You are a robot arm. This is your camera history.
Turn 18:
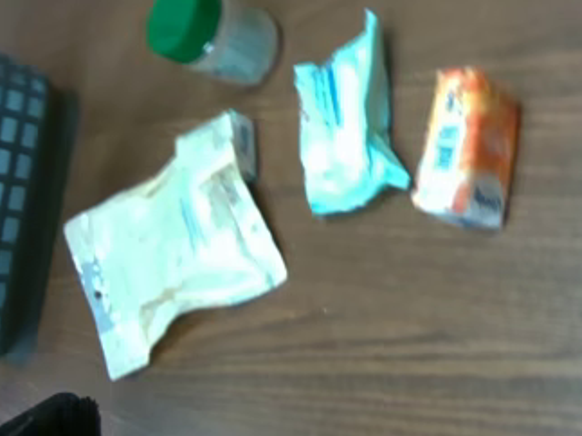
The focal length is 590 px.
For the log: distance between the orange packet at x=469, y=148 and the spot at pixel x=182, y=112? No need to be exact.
It's about 36 cm.
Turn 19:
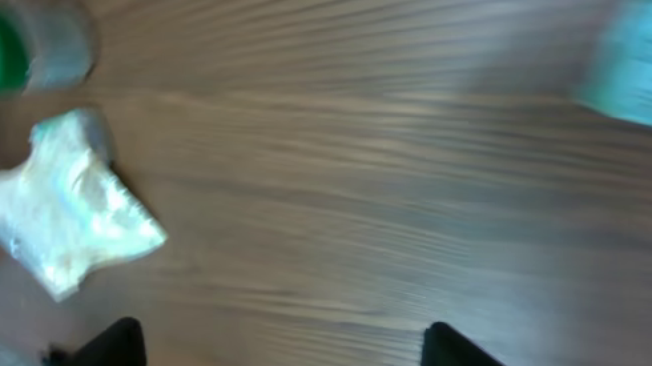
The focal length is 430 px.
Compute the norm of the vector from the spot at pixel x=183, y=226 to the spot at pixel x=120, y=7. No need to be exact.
Around 19 cm, point to point.
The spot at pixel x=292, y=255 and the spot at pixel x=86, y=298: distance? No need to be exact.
roughly 32 cm
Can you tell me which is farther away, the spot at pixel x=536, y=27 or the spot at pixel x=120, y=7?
The spot at pixel x=120, y=7, it's more distant.
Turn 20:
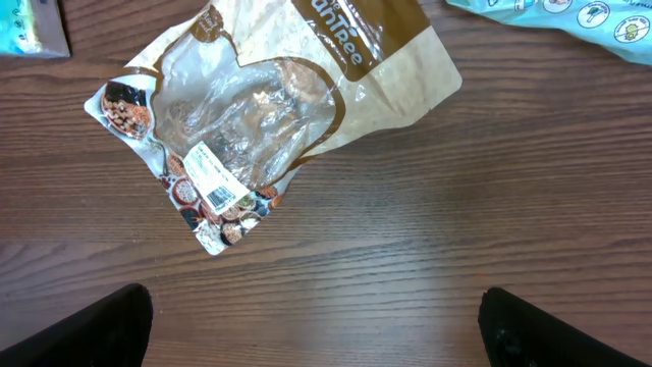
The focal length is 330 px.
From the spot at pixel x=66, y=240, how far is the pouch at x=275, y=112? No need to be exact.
Somewhere around 27 cm.
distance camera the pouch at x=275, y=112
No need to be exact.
It's roughly 22 cm from the lens.
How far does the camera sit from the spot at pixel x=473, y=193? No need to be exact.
Depth: 24 cm.
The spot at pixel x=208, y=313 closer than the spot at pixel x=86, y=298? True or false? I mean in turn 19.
True.
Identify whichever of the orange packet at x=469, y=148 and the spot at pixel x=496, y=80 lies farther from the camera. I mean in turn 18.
That would be the spot at pixel x=496, y=80.
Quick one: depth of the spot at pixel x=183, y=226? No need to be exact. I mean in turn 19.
Roughly 39 cm from the viewpoint.
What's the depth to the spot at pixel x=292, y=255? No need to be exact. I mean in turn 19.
Its depth is about 35 cm.
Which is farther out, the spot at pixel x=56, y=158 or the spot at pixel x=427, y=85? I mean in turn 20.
The farther one is the spot at pixel x=56, y=158.
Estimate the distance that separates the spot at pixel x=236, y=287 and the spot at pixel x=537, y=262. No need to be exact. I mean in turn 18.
Estimated: 24 cm.
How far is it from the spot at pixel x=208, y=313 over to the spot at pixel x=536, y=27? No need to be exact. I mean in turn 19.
I get 36 cm.
